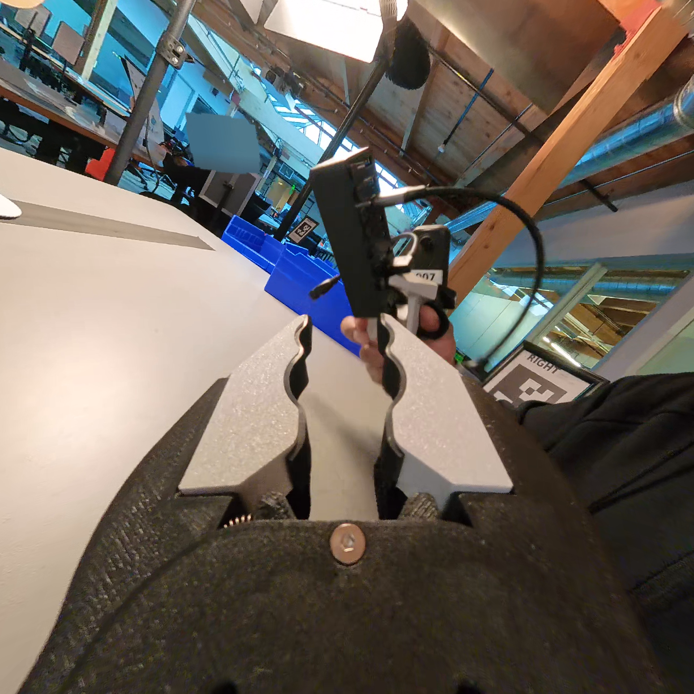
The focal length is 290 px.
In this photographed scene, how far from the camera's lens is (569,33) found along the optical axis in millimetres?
1628

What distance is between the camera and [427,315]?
0.27 meters

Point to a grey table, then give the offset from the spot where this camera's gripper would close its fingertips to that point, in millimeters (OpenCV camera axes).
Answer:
(112,338), offset (-174, 9, 64)

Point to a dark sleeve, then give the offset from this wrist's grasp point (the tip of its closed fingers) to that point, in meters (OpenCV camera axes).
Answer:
(619,450), offset (0.278, 0.122, 0.144)

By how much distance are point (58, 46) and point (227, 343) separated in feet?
18.34

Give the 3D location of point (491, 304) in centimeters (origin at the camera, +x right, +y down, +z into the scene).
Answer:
(212.1, -62.2, 426.6)

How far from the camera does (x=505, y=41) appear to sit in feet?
5.50

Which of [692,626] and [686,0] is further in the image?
[686,0]

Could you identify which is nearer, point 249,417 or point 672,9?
point 249,417

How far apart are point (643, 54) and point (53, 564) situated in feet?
8.50

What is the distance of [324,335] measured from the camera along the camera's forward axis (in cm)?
58.4

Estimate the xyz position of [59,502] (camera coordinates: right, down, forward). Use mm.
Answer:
(-119, 64, 120)

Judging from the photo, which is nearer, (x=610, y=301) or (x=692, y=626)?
(x=692, y=626)

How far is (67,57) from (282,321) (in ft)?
17.89

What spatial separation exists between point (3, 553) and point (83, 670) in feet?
0.35

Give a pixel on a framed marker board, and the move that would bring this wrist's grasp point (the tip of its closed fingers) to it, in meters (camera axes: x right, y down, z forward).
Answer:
(533, 386), offset (0.477, 0.118, 0.592)

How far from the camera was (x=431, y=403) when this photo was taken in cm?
8.4

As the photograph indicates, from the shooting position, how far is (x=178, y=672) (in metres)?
0.04

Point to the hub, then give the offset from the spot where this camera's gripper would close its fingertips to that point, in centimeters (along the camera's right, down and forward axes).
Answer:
(347, 232), offset (0.0, -5.8, 3.5)

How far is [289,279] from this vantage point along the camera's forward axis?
56.0 centimetres

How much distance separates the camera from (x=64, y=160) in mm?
2162
